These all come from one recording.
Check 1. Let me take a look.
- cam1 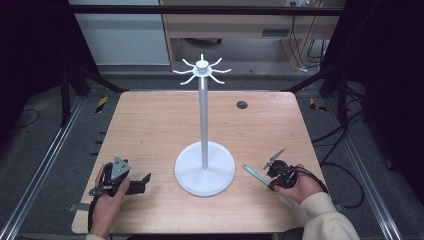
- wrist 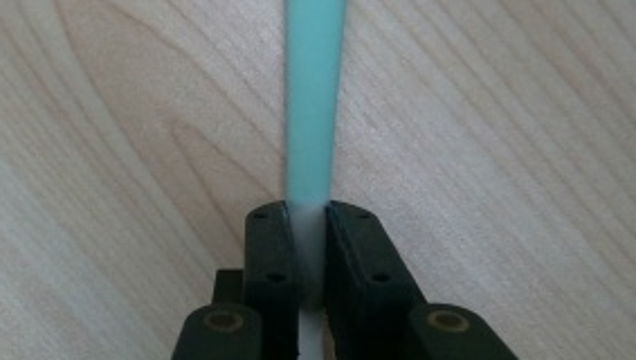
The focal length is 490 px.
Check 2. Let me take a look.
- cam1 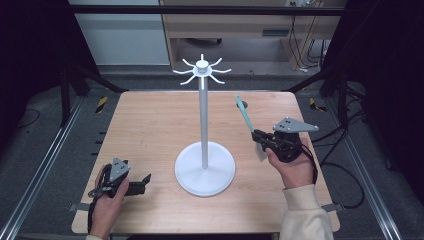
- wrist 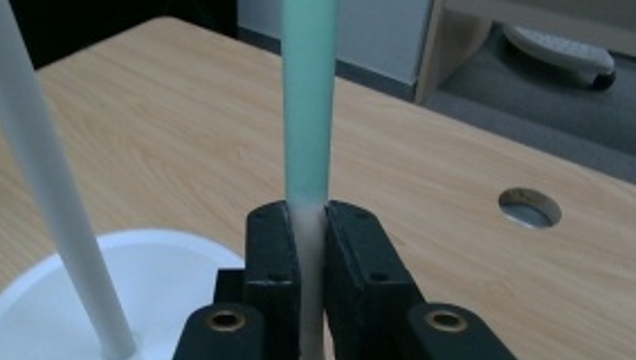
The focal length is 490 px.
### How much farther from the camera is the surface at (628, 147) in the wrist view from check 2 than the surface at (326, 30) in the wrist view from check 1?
58.8 in.

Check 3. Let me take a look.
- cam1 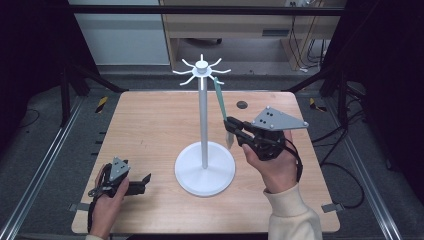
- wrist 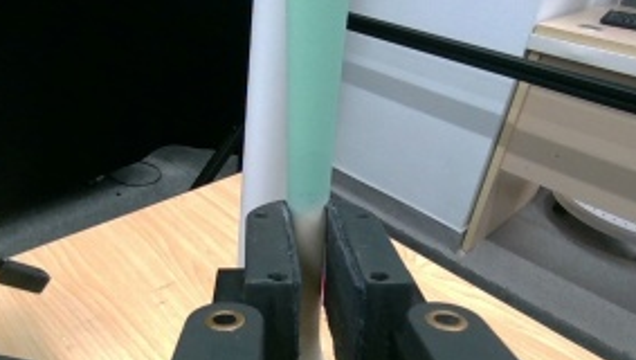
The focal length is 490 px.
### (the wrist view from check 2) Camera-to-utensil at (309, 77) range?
About 3.5 in.

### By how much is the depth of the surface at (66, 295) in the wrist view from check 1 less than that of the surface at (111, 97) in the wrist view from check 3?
60.8 in.

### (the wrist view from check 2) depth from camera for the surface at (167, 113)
About 20.2 in.

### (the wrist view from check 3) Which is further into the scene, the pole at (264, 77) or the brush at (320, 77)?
The pole.

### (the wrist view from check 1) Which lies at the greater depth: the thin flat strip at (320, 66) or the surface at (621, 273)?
The surface at (621, 273).

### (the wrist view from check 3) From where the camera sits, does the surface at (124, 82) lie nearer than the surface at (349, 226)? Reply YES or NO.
NO.

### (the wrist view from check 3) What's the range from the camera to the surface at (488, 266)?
About 66.9 in.

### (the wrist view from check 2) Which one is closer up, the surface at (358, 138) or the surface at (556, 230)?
The surface at (556, 230).

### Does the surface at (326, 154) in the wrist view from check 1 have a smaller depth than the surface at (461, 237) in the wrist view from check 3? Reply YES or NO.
YES.

